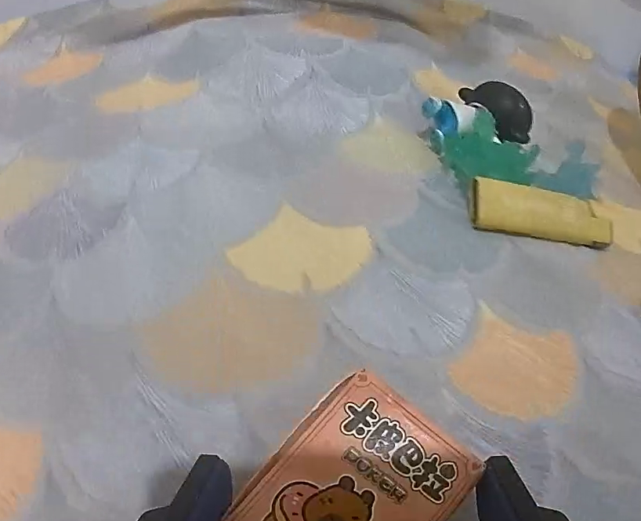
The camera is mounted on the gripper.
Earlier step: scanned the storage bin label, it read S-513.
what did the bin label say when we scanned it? S-513
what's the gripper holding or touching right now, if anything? It has an orange-pink box with a cartoon animal on it between its fingers.
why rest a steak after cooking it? So it keeps more of its juices when cut.
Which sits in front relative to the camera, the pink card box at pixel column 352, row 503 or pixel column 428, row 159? The pink card box at pixel column 352, row 503
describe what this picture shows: A wrist or gripper camera looks down at a scallop-patterned fabric surface with a few small items grouped at the upper right and a printed box between dark gripper fingers at the bottom.
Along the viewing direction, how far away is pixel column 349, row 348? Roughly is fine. 16 cm
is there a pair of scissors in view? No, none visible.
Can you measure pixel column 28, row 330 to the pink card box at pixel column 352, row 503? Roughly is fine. 12 cm
